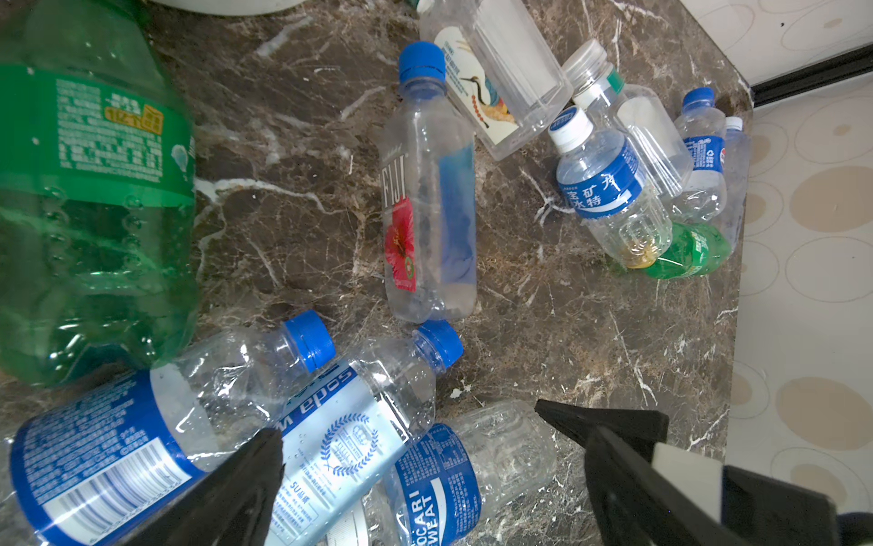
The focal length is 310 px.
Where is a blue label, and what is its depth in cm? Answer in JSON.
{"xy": [434, 469], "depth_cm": 18.6}
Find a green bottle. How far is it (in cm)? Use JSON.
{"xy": [698, 251], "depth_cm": 33.6}
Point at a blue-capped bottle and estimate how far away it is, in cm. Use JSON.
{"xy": [607, 190], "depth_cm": 26.3}
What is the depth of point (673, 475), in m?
0.113
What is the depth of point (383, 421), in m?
0.162
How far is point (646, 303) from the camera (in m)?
0.398
